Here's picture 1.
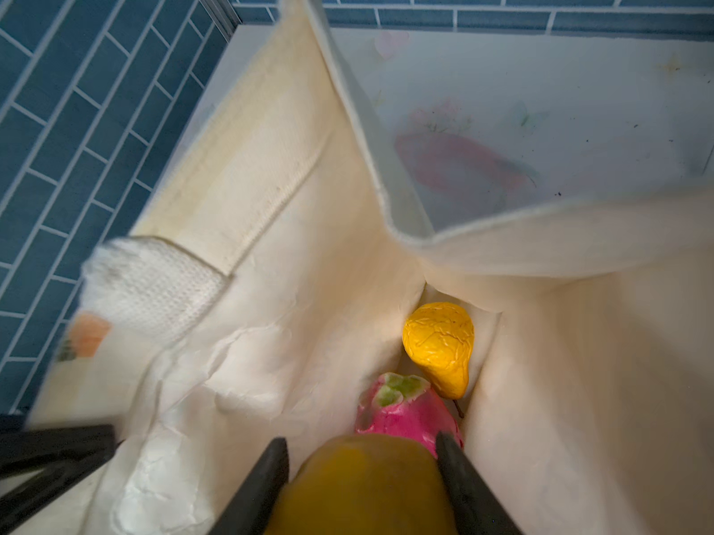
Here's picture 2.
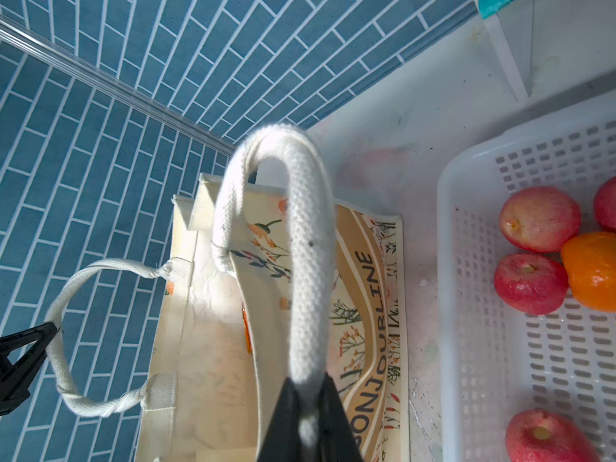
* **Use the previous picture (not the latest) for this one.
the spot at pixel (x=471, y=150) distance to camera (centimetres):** 37.8
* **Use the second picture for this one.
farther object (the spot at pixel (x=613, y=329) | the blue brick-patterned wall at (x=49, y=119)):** blue brick-patterned wall at (x=49, y=119)
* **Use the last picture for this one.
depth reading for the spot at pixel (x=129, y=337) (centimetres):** 63.7
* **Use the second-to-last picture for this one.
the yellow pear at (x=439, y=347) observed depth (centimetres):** 24.6
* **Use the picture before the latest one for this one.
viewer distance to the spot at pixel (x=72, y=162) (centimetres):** 45.7
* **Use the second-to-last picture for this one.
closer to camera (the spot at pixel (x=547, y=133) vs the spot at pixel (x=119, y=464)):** spot at pixel (x=119, y=464)
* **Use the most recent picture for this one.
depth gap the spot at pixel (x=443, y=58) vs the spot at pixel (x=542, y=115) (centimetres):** 12.9
